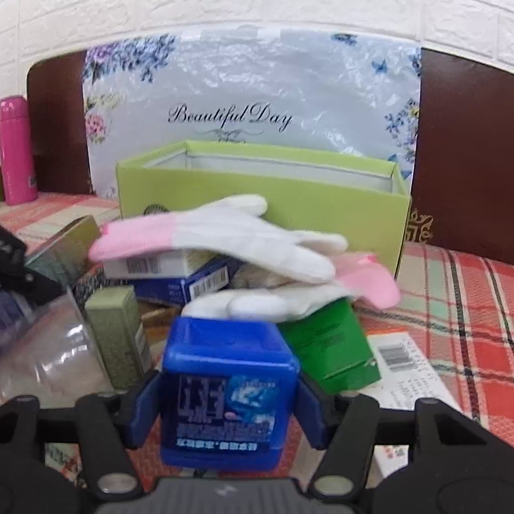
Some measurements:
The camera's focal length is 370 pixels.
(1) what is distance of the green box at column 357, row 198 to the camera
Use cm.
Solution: That's 27.3 cm.
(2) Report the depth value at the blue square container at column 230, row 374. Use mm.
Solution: Around 112 mm.
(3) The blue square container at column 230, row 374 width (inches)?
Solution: Probably around 1.7 in.
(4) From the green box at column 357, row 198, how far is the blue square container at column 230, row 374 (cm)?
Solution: The distance is about 21.5 cm.
